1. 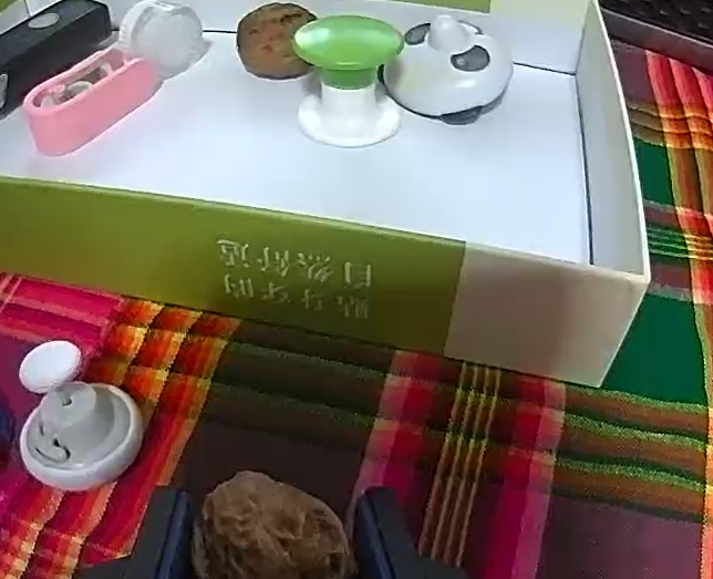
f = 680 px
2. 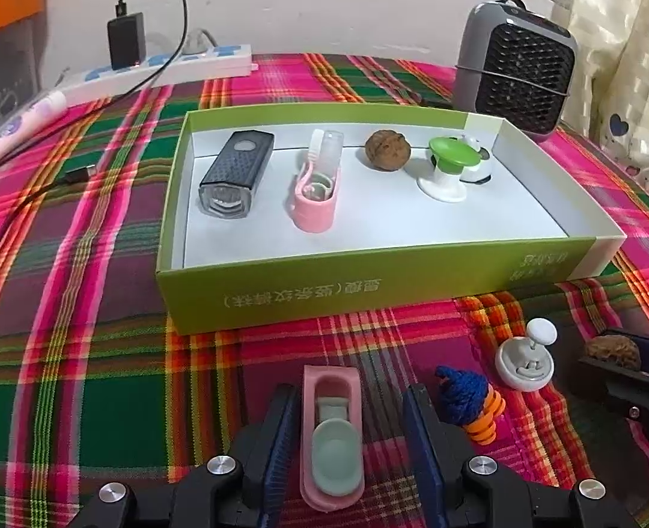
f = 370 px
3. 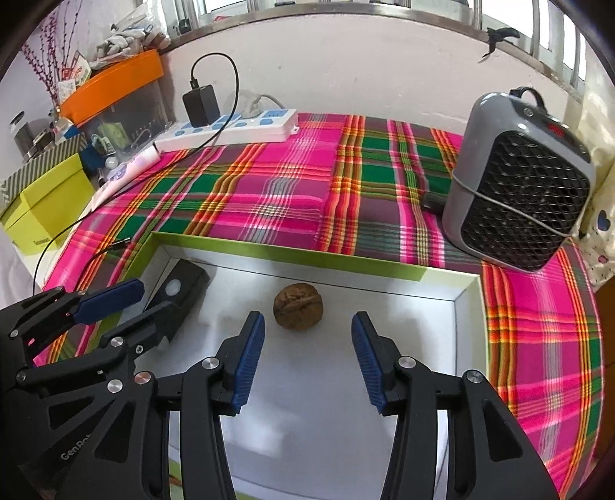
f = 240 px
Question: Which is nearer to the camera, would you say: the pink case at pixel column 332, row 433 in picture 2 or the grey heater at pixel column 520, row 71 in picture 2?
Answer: The pink case is in front.

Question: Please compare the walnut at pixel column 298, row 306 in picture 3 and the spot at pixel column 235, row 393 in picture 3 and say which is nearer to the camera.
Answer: That's the spot at pixel column 235, row 393 in picture 3.

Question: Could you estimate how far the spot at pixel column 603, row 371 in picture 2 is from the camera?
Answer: About 11.5 cm.

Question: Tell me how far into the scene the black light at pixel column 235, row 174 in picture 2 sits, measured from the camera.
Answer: Somewhere near 18.0 cm.

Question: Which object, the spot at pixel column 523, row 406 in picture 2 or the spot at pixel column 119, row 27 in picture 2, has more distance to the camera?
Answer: The more distant is the spot at pixel column 119, row 27 in picture 2.

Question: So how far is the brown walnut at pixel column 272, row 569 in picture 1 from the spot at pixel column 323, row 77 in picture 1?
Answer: Around 14.5 cm, point to point.

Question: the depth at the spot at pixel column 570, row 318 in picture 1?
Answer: 13.4 cm or so.

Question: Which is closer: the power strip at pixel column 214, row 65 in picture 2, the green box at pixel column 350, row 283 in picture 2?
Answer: It's the green box.

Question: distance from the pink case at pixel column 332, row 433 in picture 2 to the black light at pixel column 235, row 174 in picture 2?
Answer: I'd say 13.3 cm.

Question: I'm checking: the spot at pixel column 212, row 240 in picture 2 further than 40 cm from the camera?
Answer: No.

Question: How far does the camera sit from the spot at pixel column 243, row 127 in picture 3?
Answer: It's about 28.9 cm away.

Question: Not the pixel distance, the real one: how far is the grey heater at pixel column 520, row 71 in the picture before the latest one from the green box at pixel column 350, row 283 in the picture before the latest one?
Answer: It's about 27.6 cm.

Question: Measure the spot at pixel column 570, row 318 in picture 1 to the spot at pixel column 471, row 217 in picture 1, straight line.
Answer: The distance is about 5.9 cm.

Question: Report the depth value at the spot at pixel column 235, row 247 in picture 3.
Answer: The depth is 15.4 cm.

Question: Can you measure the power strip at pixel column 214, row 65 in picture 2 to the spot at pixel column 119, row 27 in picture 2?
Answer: It comes to 13.1 cm.

